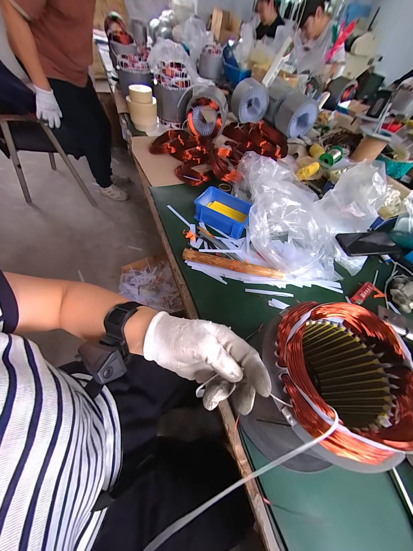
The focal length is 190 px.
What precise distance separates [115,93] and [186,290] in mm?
1394

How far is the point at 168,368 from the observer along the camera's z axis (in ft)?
0.722

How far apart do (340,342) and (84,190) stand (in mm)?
2196

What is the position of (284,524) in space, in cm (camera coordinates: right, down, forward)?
(9.8, 31.3, 23.5)

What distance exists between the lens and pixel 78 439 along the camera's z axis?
0.208m

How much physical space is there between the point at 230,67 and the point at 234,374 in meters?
2.109

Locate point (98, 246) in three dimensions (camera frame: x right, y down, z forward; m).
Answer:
(-0.852, -0.226, 1.479)

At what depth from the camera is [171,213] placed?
535 millimetres

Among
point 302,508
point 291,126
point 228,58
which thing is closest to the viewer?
point 302,508

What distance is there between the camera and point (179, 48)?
1.098m

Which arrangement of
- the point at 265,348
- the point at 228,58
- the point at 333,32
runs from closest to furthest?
the point at 265,348 < the point at 228,58 < the point at 333,32

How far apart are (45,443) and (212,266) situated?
35.5 centimetres

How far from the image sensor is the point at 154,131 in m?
0.858

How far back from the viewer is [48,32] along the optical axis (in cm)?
93.9

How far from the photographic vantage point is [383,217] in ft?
1.866

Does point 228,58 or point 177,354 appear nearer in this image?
point 177,354

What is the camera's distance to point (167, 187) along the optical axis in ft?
2.013

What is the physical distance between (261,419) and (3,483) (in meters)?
0.271

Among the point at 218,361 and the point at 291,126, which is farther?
the point at 291,126

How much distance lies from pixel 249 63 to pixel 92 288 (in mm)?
1981

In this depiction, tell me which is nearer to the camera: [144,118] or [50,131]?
[144,118]

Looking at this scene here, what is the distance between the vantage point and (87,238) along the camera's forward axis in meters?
1.523

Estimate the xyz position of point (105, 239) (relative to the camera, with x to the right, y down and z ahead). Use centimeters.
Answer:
(-81.2, -28.8, 150.6)
